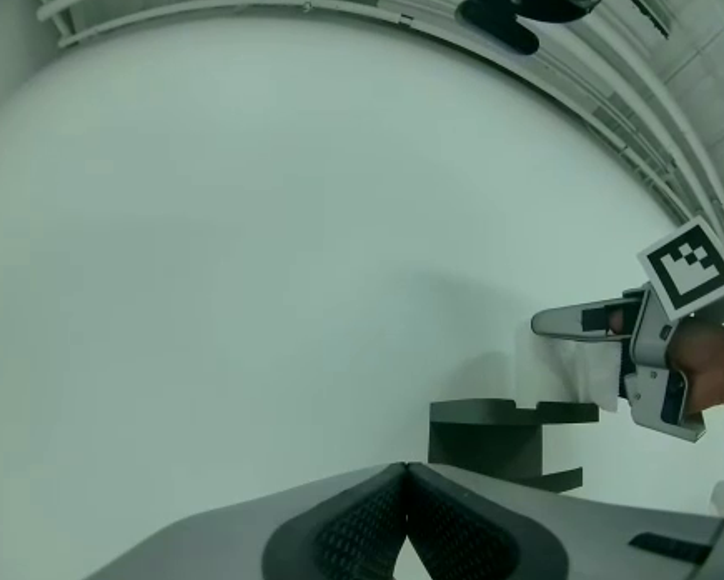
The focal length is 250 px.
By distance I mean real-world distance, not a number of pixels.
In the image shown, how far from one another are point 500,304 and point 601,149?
1712mm

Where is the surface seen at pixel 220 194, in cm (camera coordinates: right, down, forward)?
(-20.4, -14.2, 35.0)

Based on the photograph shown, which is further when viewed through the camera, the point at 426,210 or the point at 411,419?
the point at 426,210

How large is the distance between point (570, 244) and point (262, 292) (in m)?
0.615

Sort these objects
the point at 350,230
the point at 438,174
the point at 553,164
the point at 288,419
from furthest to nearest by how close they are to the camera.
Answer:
the point at 553,164 → the point at 438,174 → the point at 350,230 → the point at 288,419

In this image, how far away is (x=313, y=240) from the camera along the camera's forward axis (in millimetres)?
333

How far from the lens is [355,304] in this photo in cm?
30.0

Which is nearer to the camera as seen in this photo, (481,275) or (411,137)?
(481,275)

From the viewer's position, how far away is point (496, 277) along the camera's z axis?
361 millimetres

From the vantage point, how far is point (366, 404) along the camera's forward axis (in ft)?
0.809

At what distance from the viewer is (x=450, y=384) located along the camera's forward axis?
0.883 feet

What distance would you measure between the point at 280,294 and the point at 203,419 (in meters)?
0.157

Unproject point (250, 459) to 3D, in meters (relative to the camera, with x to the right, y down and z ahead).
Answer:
(-0.116, 0.158, 0.206)

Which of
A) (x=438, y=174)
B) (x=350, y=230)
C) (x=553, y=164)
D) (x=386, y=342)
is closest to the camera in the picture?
(x=386, y=342)

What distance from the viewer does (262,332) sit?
0.878ft

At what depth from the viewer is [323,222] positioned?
35.0cm

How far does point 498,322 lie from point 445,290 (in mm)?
92

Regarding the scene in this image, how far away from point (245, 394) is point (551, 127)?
1.409 meters

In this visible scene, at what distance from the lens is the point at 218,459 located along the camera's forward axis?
0.660 ft

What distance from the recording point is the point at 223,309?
0.899ft

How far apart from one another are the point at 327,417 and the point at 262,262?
19.6 centimetres

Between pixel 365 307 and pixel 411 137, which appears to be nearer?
pixel 365 307

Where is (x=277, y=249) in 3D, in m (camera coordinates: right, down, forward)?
(-0.106, -0.052, 0.319)
